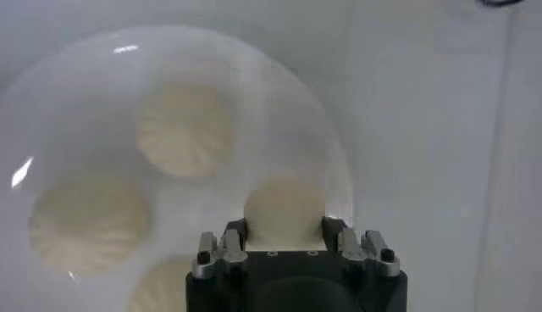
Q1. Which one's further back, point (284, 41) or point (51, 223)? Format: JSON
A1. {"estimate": "point (284, 41)"}

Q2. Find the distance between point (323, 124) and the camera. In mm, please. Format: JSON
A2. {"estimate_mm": 267}

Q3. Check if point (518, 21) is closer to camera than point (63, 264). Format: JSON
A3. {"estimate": false}

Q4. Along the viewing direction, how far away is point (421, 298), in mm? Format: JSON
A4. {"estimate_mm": 324}

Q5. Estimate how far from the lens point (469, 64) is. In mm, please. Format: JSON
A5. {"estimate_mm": 325}

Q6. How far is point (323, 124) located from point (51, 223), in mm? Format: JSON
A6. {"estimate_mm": 242}

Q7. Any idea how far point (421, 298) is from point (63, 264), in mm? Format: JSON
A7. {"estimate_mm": 363}

